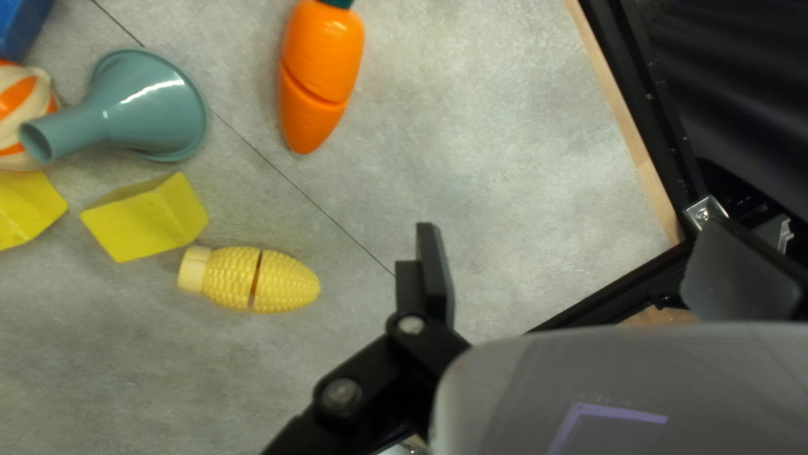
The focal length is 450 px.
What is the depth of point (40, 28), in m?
0.19
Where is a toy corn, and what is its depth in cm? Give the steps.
Pixel: (269, 281)
Edge pixels: (179, 271), (320, 288)
Size in pixels = sqrt((320 - 179)**2 + (288 - 271)**2) = 142 px
Actual size ~ 7.7 cm
Depth = focal length * actual size / size in pixels = 450 * 7.7 / 142 = 24.4 cm
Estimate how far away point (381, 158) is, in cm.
25.2
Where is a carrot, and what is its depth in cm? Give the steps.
Pixel: (322, 67)
Edge pixels: (279, 71), (355, 80)
Size in pixels = sqrt((355 - 279)**2 + (80 - 71)**2) = 77 px
Actual size ~ 3.3 cm
Depth = focal length * actual size / size in pixels = 450 * 3.3 / 77 = 19.3 cm
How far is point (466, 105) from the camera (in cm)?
24.1
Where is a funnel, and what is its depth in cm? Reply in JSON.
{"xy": [148, 105], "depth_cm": 19.7}
